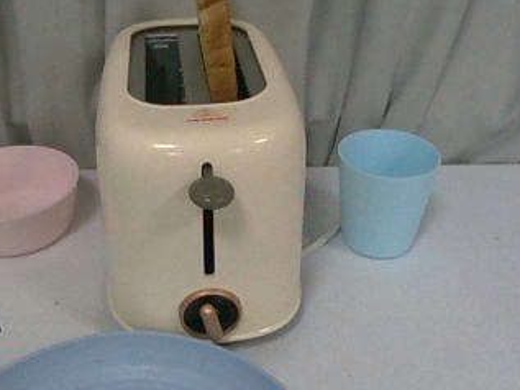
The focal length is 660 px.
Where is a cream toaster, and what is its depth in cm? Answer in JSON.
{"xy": [200, 177], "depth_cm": 35.9}
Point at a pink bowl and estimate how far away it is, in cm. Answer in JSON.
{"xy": [7, 195], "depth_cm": 59.4}
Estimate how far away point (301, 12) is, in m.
0.52
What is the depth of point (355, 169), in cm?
48.6
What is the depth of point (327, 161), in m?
0.63
